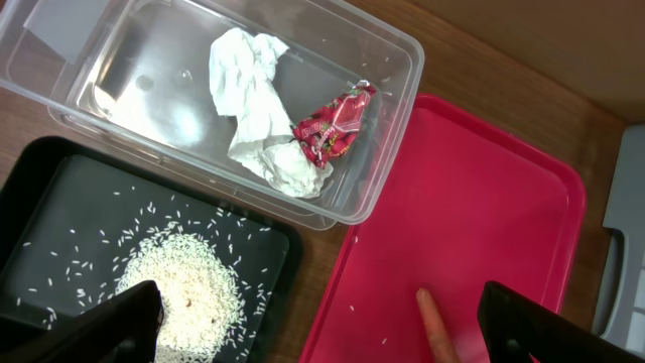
Q: Is the pointing axis of your fingers within 0.02m of the red wrapper?
A: No.
Q: Gripper needs to face the white tissue at (245, 55). What's the shift across and up/down? Tell me briefly.
A: Shift it 0.080m to the left and 0.041m up.
Q: I need the distance between the fingertips and the red tray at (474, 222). Tell me briefly.
A: About 0.374m.
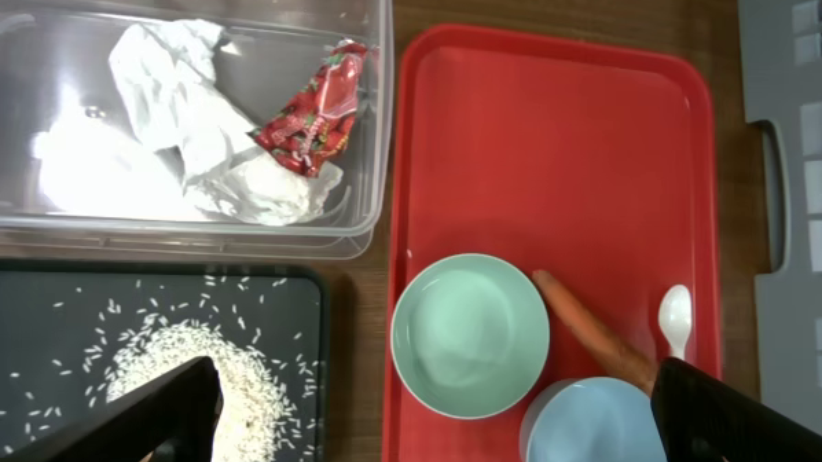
Q: I need the distance between the fingertips and the red wrapper. Tell me briefly.
A: About 0.278m.
